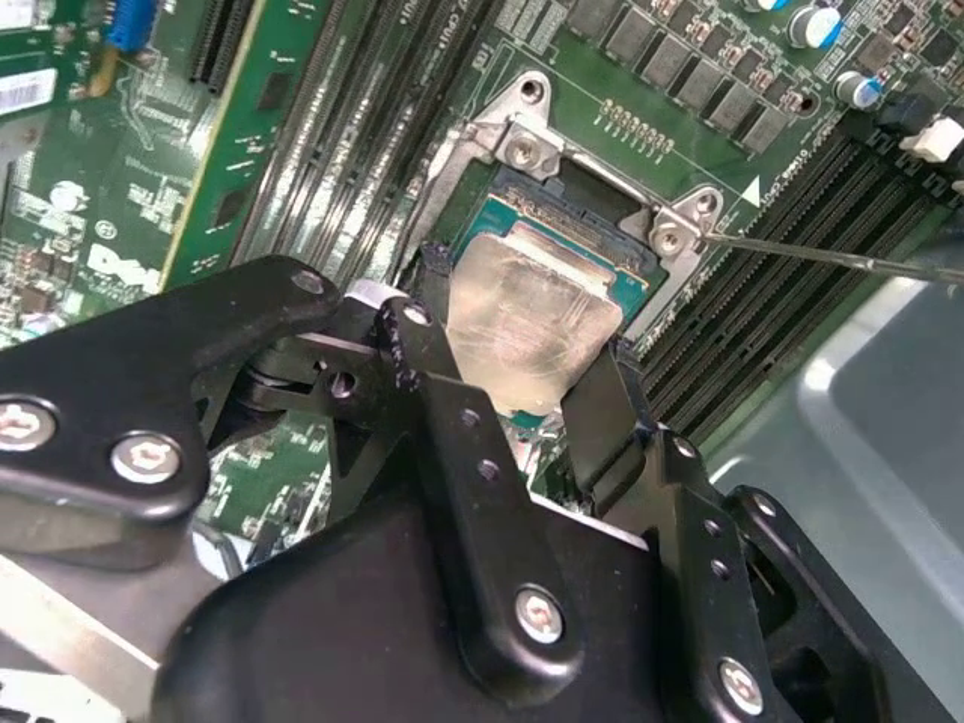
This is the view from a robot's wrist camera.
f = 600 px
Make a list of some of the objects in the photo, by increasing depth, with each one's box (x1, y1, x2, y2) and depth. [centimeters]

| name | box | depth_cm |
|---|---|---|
| green circuit board | [0, 0, 104, 119] | 11.1 |
| silver cylindrical capacitor | [788, 6, 844, 50] | 13.1 |
| white connector | [899, 117, 964, 163] | 13.6 |
| silver cylindrical capacitor | [834, 71, 883, 110] | 13.9 |
| green computer motherboard | [0, 0, 964, 548] | 15.1 |
| black RAM slot | [643, 131, 937, 443] | 18.1 |

